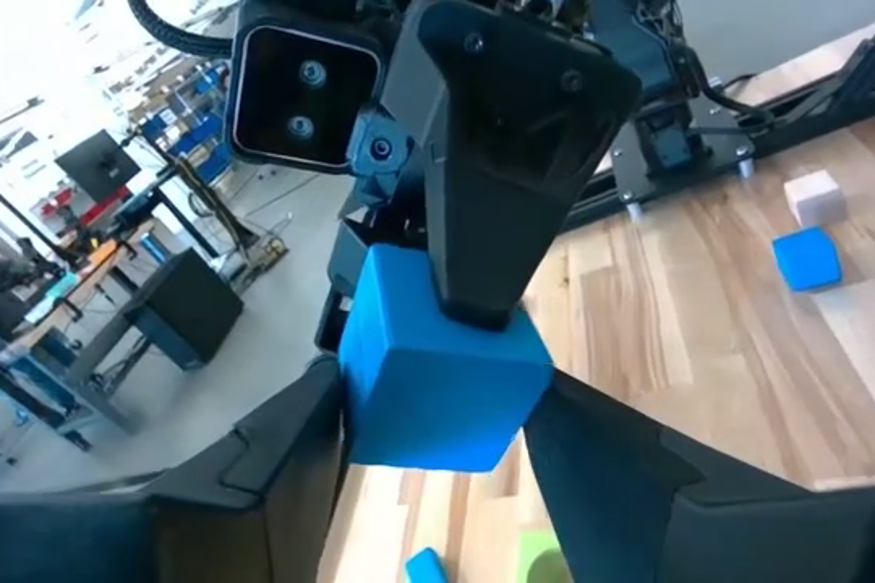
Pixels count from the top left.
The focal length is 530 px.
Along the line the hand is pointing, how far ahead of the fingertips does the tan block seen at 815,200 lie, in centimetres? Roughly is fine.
31
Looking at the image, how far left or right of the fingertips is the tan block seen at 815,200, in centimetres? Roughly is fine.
right: 32
